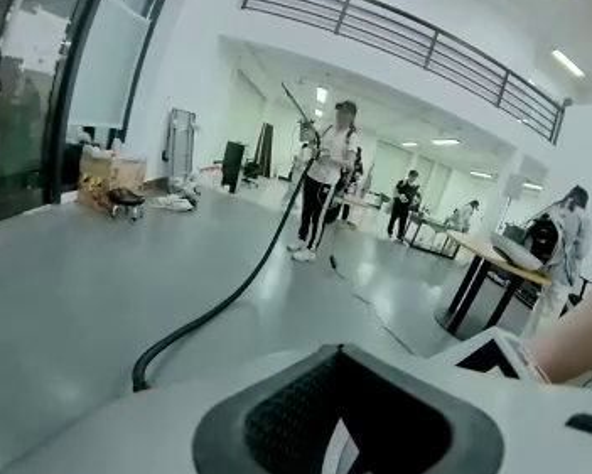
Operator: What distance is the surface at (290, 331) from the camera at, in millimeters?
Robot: 1541 mm
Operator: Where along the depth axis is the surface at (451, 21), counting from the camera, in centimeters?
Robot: 306 cm
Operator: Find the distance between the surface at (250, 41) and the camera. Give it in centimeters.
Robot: 339 cm
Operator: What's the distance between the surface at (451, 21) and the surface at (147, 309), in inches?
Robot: 224 in
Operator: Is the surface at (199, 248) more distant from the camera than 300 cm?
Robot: no
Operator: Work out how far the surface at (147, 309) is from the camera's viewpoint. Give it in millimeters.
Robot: 1349 mm
